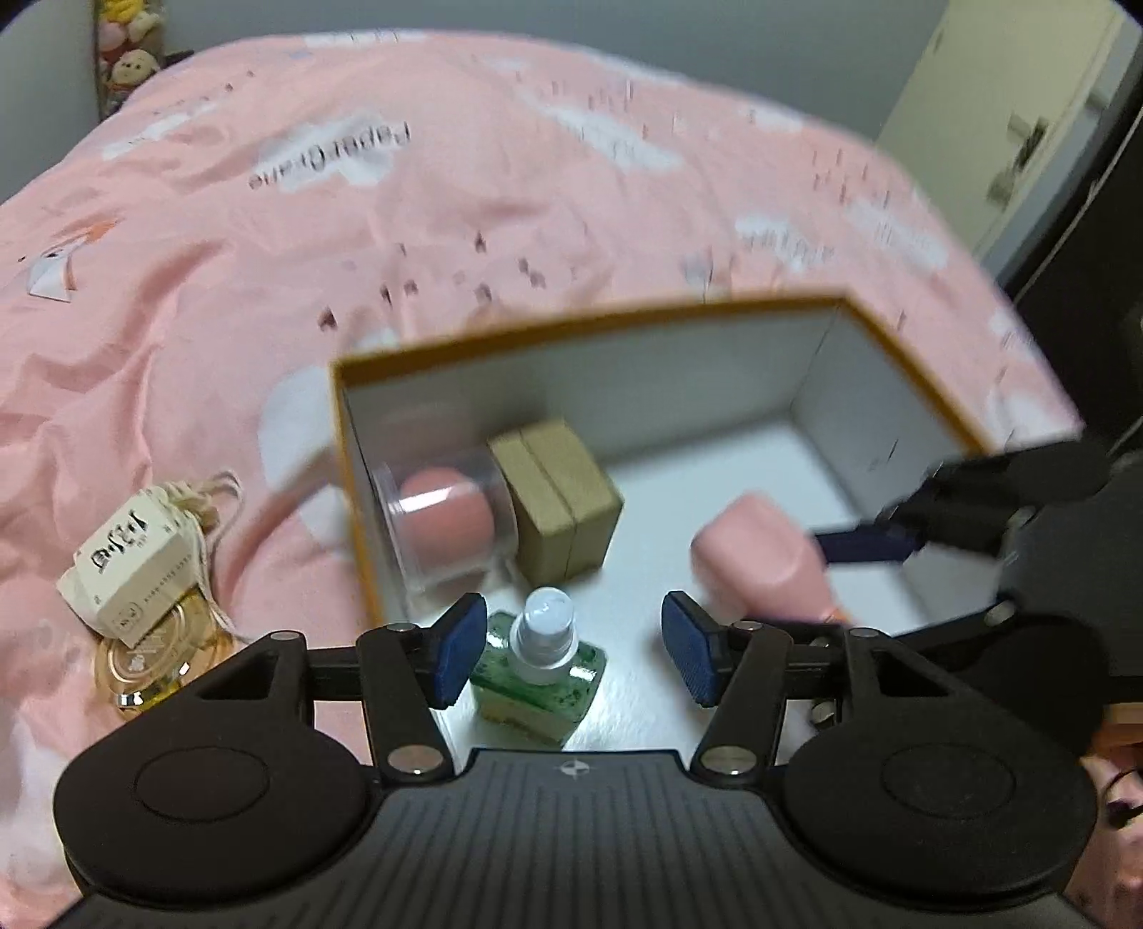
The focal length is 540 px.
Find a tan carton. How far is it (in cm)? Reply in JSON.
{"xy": [561, 494], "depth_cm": 24.1}
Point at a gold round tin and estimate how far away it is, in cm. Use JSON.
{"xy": [154, 662], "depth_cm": 16.7}
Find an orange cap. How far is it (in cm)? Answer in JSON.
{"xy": [761, 562], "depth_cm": 19.4}
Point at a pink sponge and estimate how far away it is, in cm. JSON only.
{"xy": [447, 515], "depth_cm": 24.0}
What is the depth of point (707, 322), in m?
0.266
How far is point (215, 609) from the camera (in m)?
0.196
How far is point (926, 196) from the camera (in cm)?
168.9
